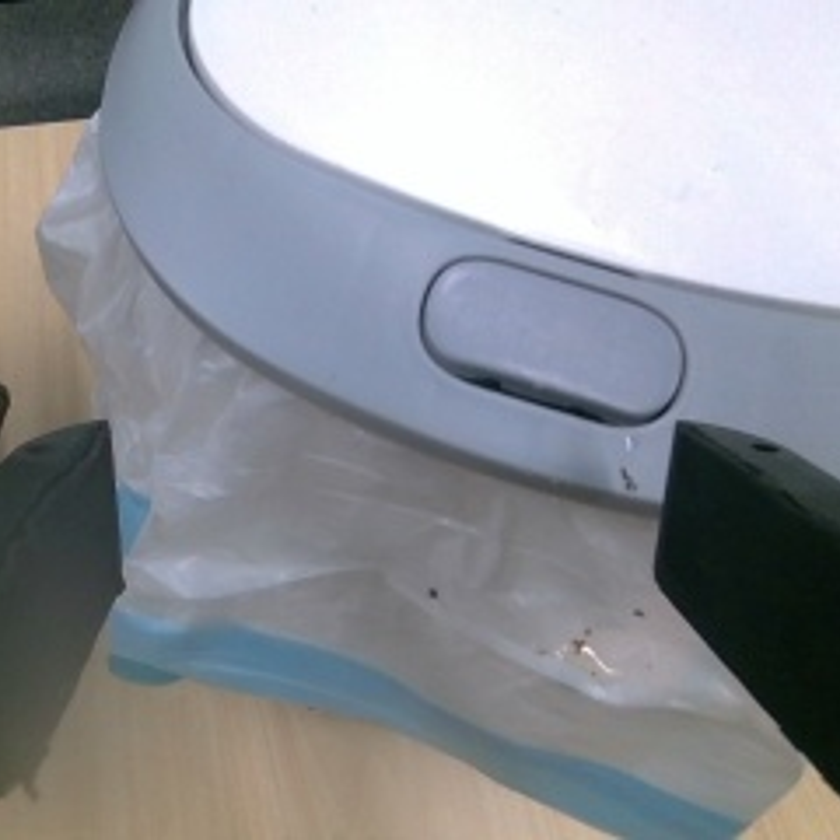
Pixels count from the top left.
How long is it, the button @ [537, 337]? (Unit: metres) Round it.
Roughly 0.04 meters.
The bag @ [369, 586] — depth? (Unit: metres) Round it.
Somewhere near 0.15 meters.
